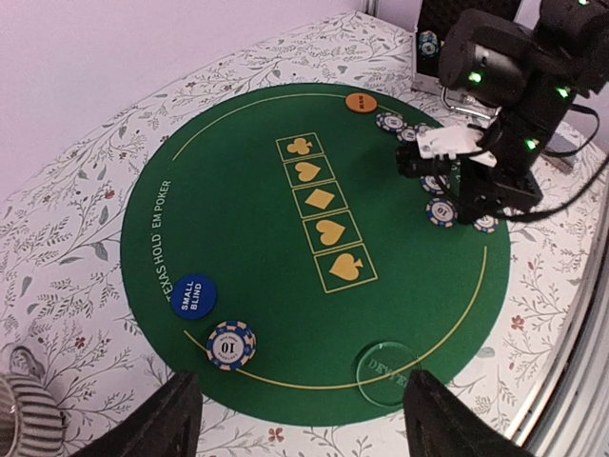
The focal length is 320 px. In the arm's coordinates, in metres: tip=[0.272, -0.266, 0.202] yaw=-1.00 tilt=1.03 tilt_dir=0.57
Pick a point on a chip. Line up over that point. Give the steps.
Chip: pixel (231, 343)
Where the gripper would land: (301, 405)
Offset right in the picture ≈ -0.061 m
Offset up in the picture ≈ 0.052 m
Picture right, in the arm's axes = (cos(yaw), sin(yaw)) = (cos(-1.00), sin(-1.00)) = (0.540, -0.841)
Picture up, in the arm's axes = (-sin(yaw), cos(yaw)) = (0.841, 0.540)
Move = offset right × picture right + offset up × picture up = -0.061 × (0.540, -0.841) + 0.052 × (0.841, 0.540) = (0.011, 0.079) m
Goal = tip + move = (0.272, -0.266) + (0.011, 0.079) = (0.283, -0.187) m
Distance to move = √(0.011² + 0.079²) = 0.080 m
Lined up before the move (within 0.02 m)? 0.080 ≥ 0.02, so no
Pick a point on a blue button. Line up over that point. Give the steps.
Blue button: pixel (195, 292)
Where the gripper would land: (301, 405)
Offset right in the picture ≈ -0.106 m
Offset up in the picture ≈ 0.105 m
Picture right, in the arm's axes = (cos(yaw), sin(yaw)) = (cos(-1.00), sin(-1.00)) = (0.540, -0.841)
Picture up, in the arm's axes = (-sin(yaw), cos(yaw)) = (0.841, 0.540)
Move = offset right × picture right + offset up × picture up = -0.106 × (0.540, -0.841) + 0.105 × (0.841, 0.540) = (0.031, 0.146) m
Goal = tip + move = (0.272, -0.266) + (0.031, 0.146) = (0.303, -0.120) m
Distance to move = √(0.031² + 0.146²) = 0.149 m
Lined up before the move (within 0.02 m)? 0.149 ≥ 0.02, so no
